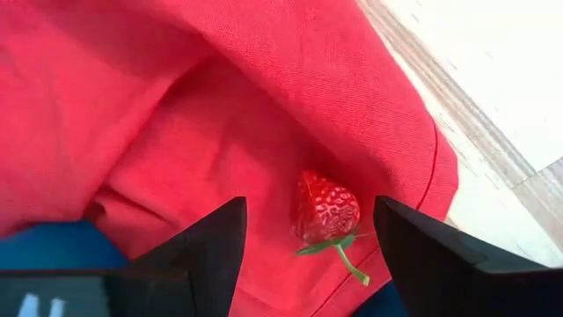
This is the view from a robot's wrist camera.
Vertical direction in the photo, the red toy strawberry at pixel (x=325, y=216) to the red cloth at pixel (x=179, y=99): up.
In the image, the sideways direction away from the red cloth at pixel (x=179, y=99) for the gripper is right.
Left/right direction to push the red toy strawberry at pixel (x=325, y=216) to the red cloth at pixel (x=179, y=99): left.
